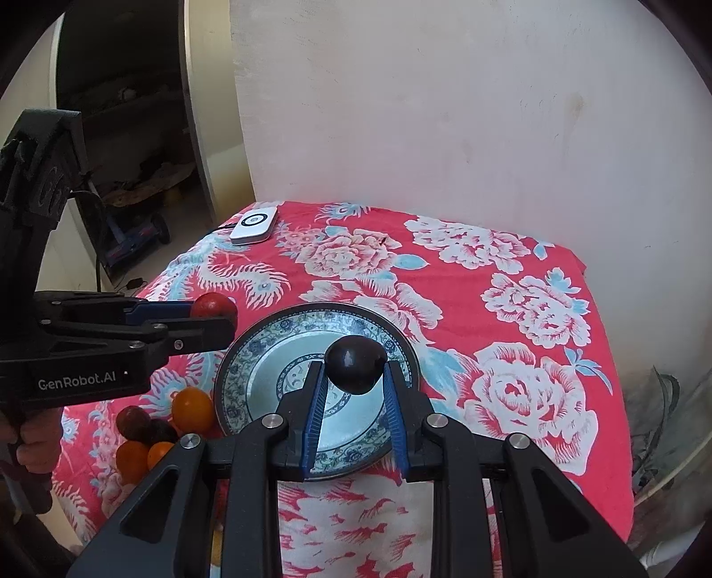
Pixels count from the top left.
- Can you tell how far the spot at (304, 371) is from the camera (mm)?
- I'd say 198 mm.
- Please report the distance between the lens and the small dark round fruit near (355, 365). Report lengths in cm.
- It's 11.2 cm away.
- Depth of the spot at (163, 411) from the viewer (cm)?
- About 17.0 cm.
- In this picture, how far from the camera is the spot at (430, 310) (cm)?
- 24.6 cm or so.
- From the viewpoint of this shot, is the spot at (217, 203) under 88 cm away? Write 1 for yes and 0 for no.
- 0
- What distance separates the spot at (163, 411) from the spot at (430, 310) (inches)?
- Roughly 10.0 in.
